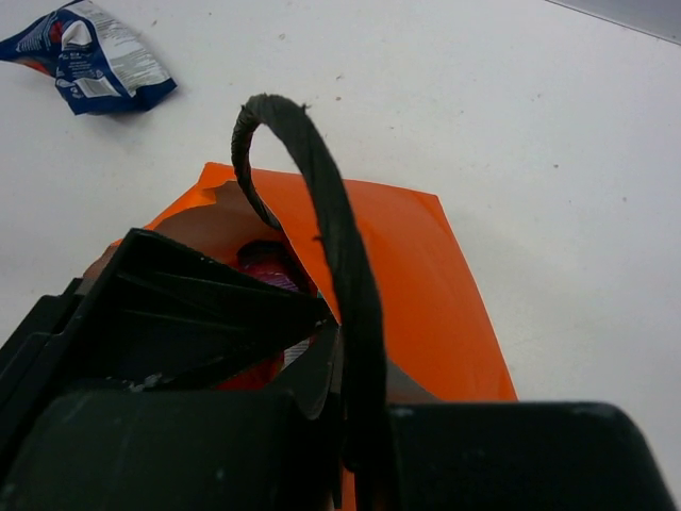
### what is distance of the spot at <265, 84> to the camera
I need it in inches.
18.9

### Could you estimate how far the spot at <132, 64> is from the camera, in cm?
46.3

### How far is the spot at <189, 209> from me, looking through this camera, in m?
0.187

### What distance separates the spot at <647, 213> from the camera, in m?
0.422

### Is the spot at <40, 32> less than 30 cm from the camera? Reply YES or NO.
NO

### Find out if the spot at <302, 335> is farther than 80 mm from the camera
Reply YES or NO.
YES

